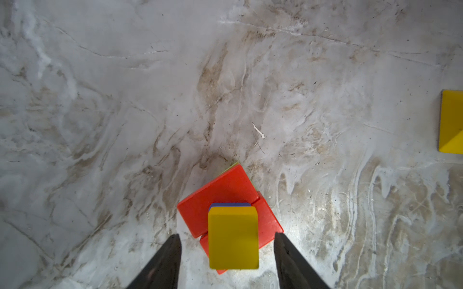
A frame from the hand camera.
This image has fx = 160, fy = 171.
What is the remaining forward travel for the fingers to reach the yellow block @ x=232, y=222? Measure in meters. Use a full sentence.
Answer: In the pointing direction, the distance still to close between the jaws and the yellow block @ x=232, y=222 is 0.007 m.
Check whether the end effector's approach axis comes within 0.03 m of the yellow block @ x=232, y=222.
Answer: yes
